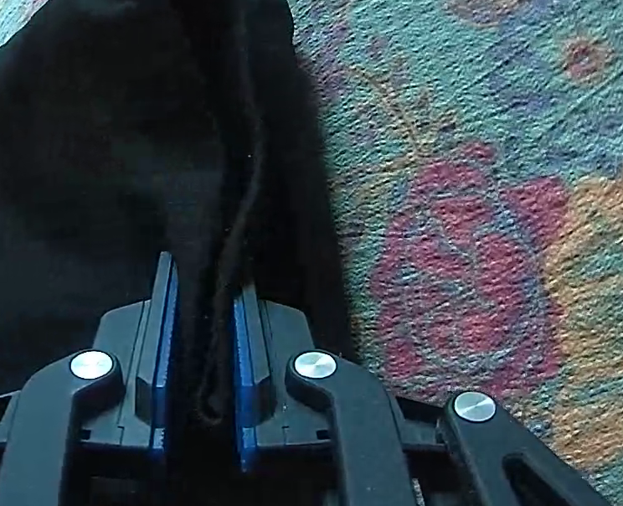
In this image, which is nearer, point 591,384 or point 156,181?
point 591,384

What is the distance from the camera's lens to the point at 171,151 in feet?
0.445

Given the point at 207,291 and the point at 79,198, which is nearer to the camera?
the point at 207,291

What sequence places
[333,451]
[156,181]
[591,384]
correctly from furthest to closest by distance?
[156,181] → [591,384] → [333,451]

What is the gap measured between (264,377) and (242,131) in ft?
0.231

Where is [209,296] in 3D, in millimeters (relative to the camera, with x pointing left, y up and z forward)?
(23, -10, 116)

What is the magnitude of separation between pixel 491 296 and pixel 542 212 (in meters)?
0.024

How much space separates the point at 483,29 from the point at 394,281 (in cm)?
7.6

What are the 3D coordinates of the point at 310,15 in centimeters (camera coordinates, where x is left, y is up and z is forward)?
(-0.2, 8.4, 17.1)

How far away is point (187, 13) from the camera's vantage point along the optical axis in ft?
0.422

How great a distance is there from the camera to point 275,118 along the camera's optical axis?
14.1 cm

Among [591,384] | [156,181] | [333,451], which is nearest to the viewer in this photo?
[333,451]

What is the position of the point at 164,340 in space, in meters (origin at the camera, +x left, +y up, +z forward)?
(0.026, -0.017, 0.091)

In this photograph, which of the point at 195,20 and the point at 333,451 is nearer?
the point at 333,451

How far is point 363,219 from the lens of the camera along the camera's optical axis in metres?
0.150

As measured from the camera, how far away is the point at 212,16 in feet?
0.429

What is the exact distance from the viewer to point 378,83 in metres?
0.153

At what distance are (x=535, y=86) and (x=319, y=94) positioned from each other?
7.2 cm

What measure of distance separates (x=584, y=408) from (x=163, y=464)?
3.78 inches

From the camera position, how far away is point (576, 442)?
0.358 ft

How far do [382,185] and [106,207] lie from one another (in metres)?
0.084

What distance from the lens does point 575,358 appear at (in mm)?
113

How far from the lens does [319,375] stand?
83 millimetres
